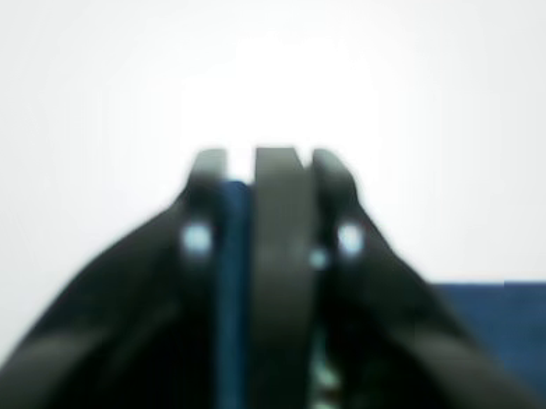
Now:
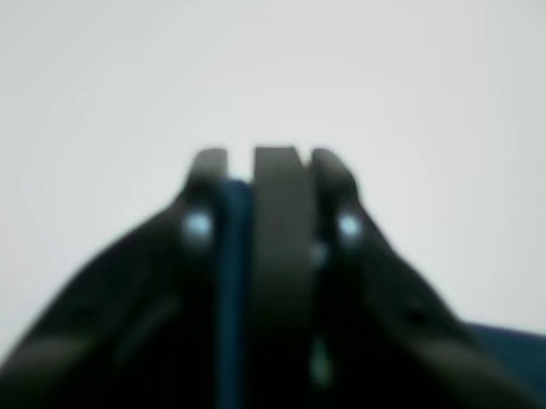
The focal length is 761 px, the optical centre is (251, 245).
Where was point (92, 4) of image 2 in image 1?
out of view
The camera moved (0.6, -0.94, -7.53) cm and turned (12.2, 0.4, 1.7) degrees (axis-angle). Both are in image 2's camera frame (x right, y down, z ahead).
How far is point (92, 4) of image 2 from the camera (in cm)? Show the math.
In image 1: out of view, so can't triangulate
Estimated depth ≈ 27.2 cm
